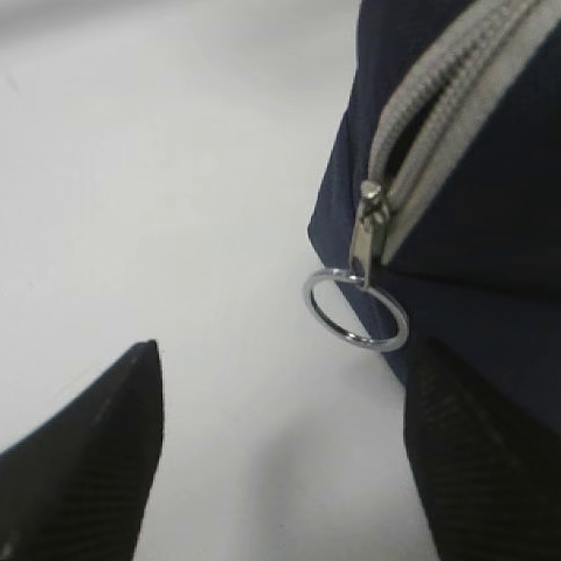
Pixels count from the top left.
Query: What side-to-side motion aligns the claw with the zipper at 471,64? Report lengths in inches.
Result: 1.3 inches right
